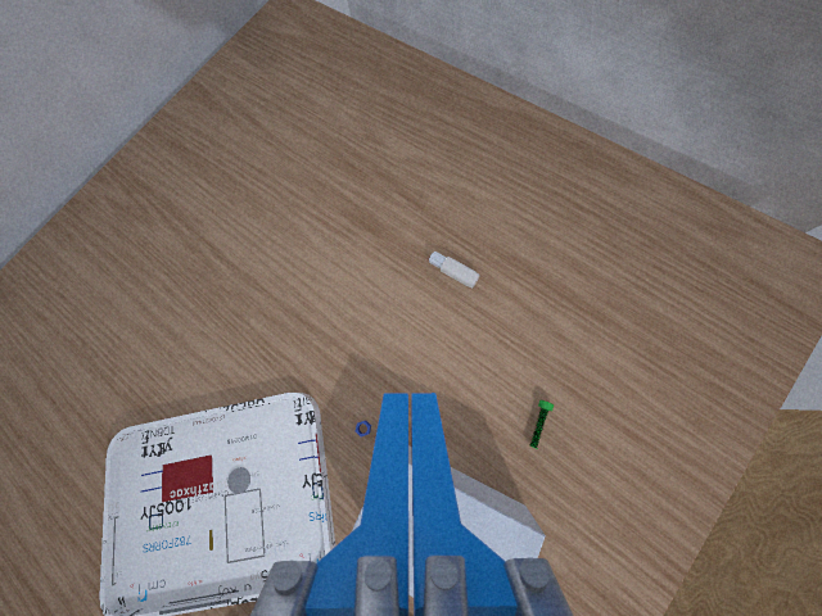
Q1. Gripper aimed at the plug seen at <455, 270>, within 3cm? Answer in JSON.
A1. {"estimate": false}

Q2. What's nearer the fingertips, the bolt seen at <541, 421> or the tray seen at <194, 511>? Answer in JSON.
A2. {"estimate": "bolt"}

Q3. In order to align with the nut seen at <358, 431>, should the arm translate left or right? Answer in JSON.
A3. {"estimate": "left"}

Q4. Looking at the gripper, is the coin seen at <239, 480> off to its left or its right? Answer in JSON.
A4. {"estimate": "left"}

